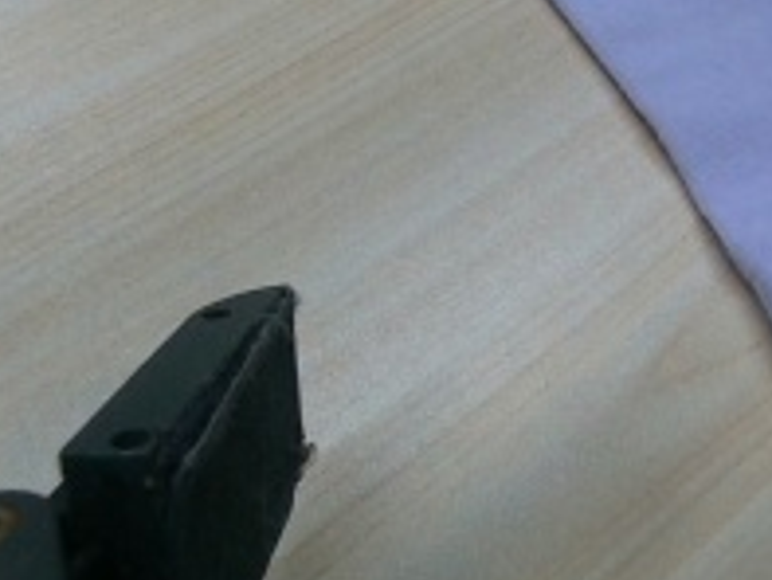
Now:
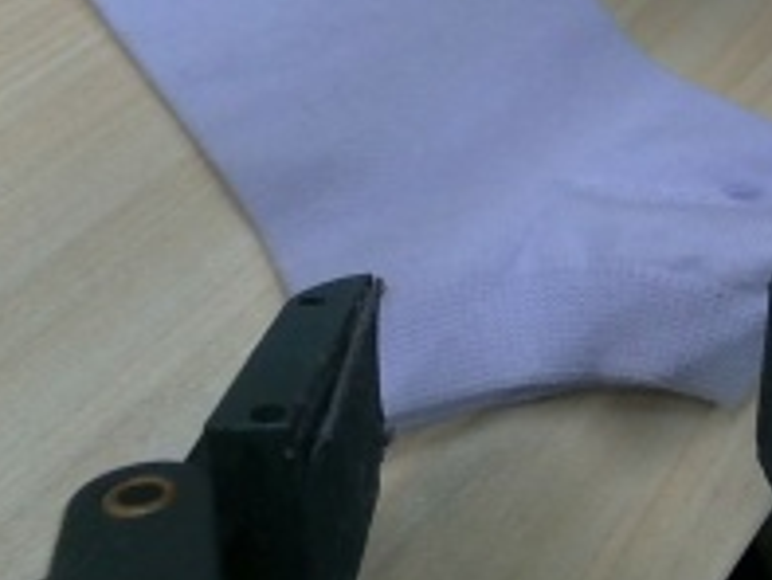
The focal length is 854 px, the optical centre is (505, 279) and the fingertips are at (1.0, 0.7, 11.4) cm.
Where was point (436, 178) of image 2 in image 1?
out of view
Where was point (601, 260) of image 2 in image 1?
out of view
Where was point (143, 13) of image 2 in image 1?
out of view
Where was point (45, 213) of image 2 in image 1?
[491, 141]
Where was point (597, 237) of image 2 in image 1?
out of view
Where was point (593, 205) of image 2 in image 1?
out of view
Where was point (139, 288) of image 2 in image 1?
[578, 216]
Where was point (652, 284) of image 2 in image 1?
out of view
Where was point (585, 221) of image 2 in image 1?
out of view
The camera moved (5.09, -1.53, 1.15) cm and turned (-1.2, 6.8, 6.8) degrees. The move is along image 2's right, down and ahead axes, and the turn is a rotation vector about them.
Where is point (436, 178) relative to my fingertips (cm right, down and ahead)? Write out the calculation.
In image 1: out of view, so can't triangulate
Estimated depth ≈ 14.3 cm
Right of the camera = (x − centre x) × depth / focal length = (436 − 505) × 14.3 / 854 = -1.2 cm
Down from the camera = (y − centre y) × depth / focal length = (178 − 279) × 14.3 / 854 = -1.7 cm
Offset = (right, down, depth) − fingertips = (-1.2, -1.7, 14.3) − (1.0, 0.7, 11.4) = (-2.2, -2.4, 2.9) cm
Between the fingers? no
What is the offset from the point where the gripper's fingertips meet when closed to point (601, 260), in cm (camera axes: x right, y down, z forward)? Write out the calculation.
In image 1: out of view, so can't triangulate
Estimated depth ≈ 12.8 cm
Right of the camera = (x − centre x) × depth / focal length = (601 − 505) × 12.8 / 854 = 1.4 cm
Down from the camera = (y − centre y) × depth / focal length = (260 − 279) × 12.8 / 854 = -0.3 cm
Offset = (right, down, depth) − fingertips = (1.4, -0.3, 12.8) − (1.0, 0.7, 11.4) = (0.4, -1.0, 1.4) cm
Between the fingers? no
